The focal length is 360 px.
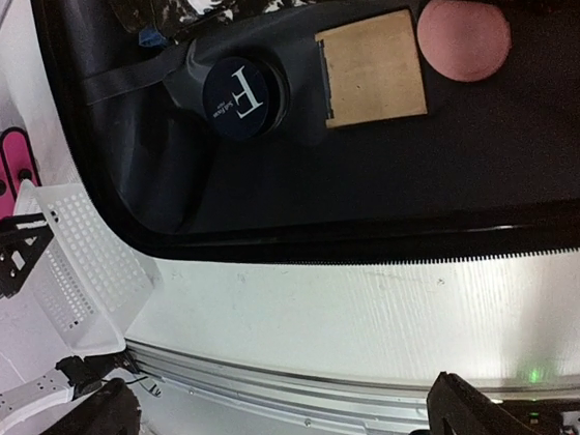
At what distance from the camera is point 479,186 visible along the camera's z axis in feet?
0.456

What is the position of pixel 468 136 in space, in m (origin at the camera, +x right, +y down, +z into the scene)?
(0.092, -0.042, 0.165)

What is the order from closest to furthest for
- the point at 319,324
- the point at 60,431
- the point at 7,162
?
the point at 60,431 → the point at 319,324 → the point at 7,162

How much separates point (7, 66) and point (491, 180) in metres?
0.807

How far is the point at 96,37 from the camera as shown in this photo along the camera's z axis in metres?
0.247

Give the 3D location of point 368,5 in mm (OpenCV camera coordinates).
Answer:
(49, -132, 192)

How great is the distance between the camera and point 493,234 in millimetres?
119

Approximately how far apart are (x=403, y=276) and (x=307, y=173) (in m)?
0.134

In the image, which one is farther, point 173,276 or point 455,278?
point 173,276

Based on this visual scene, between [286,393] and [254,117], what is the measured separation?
1.141 feet

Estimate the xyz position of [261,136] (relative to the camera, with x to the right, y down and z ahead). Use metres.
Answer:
(-0.021, -0.061, 0.262)

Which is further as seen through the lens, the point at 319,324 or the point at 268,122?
the point at 319,324

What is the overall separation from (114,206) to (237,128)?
11.8cm

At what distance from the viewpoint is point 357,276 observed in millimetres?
309

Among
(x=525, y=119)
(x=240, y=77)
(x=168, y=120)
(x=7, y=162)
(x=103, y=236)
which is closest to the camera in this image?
(x=525, y=119)

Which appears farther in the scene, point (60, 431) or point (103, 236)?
point (103, 236)

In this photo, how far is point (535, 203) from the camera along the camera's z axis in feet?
0.382

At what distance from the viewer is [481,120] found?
0.167m

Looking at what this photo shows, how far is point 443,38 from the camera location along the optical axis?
0.172 m

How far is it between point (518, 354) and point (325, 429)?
0.898 ft

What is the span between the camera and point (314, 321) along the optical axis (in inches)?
14.12

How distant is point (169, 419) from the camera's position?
72.6 cm

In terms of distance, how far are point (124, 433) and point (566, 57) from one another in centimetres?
26.3
